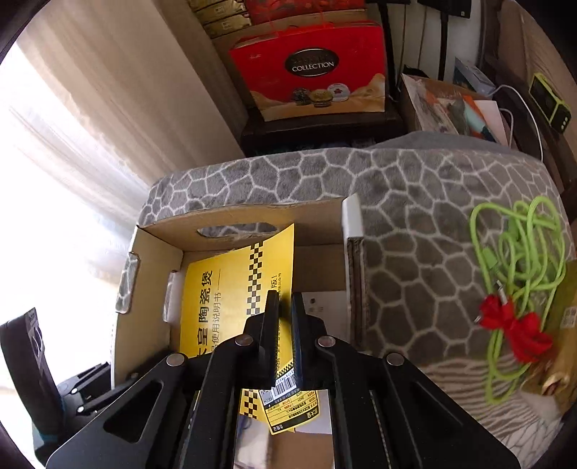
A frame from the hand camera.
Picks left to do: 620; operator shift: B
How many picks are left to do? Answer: There are 620 picks left to do.
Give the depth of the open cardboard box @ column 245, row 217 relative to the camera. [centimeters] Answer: 14 cm
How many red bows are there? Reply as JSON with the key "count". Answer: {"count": 1}
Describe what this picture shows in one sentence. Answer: A black gripper reaches over an open cardboard box with a yellow booklet in it, on a grey patterned cloth beside a sheer curtain, with green cord to the right and red packaging behind.
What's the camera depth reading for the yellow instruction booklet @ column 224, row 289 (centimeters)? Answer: 17 cm
